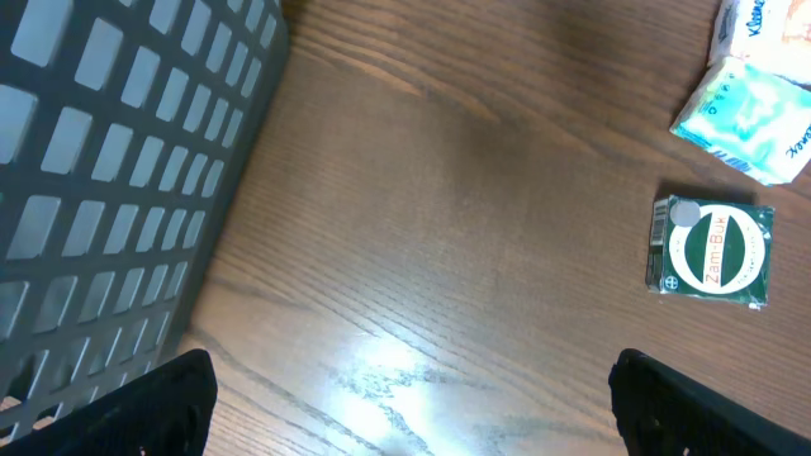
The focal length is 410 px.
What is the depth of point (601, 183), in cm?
29.0
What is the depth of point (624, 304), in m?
0.284
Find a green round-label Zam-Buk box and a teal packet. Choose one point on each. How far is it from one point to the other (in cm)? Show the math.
Green round-label Zam-Buk box: at (711, 234), depth ≈ 25.7 cm
Teal packet: at (744, 118), depth ≈ 25.5 cm
Offset in the image plane ≈ 7.6 cm
Depth offset = 25.7 - 25.5 = 0.2 cm
Straight-line distance = sqrt(offset in the image plane^2 + depth offset^2) = sqrt(7.6^2 + 0.2^2) = 7.6 cm
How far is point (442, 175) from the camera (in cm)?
30.5
